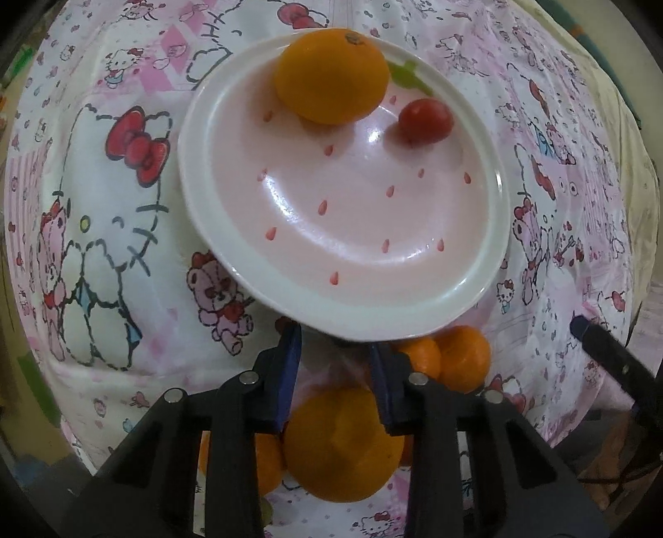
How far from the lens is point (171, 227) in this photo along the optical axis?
10.3 cm

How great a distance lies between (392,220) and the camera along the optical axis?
0.14 m

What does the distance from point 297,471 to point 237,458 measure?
2.63 inches

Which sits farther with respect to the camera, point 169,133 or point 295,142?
point 295,142

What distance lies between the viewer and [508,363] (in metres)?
0.16

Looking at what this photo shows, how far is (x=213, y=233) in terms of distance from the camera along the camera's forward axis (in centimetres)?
9.3

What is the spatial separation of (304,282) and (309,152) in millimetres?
74

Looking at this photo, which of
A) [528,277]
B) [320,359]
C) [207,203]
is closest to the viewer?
[207,203]

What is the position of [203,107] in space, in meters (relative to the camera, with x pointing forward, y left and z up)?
(0.095, 0.063, 0.077)

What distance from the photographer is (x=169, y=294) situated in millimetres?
102

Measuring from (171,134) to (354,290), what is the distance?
125 millimetres

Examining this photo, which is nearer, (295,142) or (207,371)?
(207,371)

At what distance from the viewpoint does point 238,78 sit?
0.10 metres

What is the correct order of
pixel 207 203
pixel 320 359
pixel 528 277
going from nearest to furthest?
pixel 207 203
pixel 320 359
pixel 528 277

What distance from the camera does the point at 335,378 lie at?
0.13 m

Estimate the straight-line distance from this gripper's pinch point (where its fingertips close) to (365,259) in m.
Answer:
0.04

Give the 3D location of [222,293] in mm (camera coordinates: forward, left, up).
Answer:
(114, 53, -13)

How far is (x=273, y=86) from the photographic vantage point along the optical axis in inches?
4.73

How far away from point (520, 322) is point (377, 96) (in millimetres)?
197

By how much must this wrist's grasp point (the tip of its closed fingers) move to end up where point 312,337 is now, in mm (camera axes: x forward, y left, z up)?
(-4, 10, -2)

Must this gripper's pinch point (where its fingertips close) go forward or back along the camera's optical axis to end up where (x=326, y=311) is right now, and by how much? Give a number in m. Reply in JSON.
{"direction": "back", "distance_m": 0.025}

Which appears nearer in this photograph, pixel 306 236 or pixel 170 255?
pixel 170 255

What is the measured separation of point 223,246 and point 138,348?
65mm

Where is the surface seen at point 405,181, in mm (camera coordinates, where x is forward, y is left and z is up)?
(151, -46, 53)

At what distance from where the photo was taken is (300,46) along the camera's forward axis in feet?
0.30

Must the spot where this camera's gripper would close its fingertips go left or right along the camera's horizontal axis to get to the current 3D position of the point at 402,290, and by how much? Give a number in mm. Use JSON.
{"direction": "right", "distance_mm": 37}

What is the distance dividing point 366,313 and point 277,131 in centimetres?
10.9
